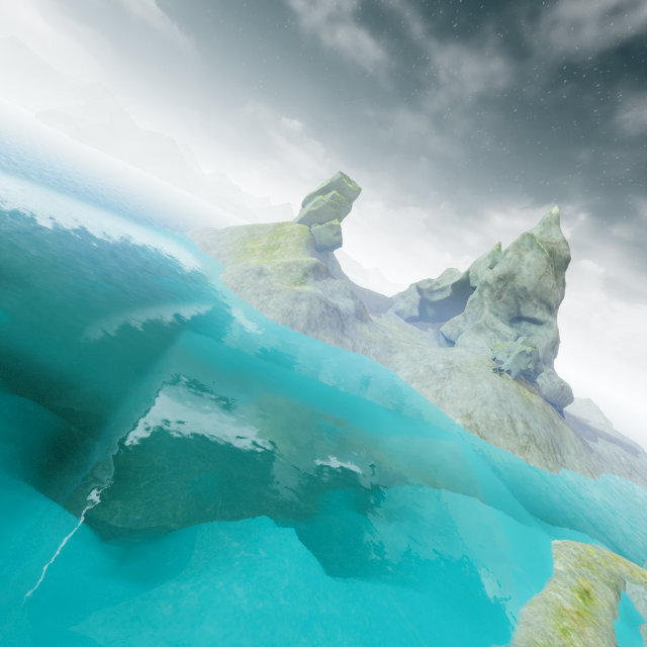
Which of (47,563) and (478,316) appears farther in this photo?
(478,316)

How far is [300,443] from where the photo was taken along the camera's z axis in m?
28.4

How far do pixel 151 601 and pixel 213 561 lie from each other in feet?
8.33

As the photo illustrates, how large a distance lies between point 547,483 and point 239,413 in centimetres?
3260

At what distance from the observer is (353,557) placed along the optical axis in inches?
666

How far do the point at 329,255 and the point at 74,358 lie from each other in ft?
163

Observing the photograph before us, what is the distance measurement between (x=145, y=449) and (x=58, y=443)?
544 centimetres

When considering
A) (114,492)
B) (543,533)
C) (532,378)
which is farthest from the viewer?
(532,378)

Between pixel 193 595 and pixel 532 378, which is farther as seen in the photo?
pixel 532 378

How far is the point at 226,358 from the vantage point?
32.2 meters

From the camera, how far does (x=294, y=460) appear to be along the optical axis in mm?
27344

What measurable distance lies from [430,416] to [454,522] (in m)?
16.7

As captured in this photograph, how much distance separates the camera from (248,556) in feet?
40.1

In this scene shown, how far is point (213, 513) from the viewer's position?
17547 millimetres

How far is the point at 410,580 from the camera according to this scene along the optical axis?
49.1ft

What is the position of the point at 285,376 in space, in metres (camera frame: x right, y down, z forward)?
(-3.99, 5.59, 34.06)

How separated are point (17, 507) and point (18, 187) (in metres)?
81.0

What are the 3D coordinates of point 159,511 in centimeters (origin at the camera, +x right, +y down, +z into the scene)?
(-843, 962, 1659)

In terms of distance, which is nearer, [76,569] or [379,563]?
[76,569]

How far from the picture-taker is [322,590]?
11672mm

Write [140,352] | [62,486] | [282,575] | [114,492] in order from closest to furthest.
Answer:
[282,575], [62,486], [114,492], [140,352]

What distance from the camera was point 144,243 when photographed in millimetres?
58469

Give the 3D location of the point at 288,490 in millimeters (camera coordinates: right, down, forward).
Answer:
(-2678, 12849, 24844)
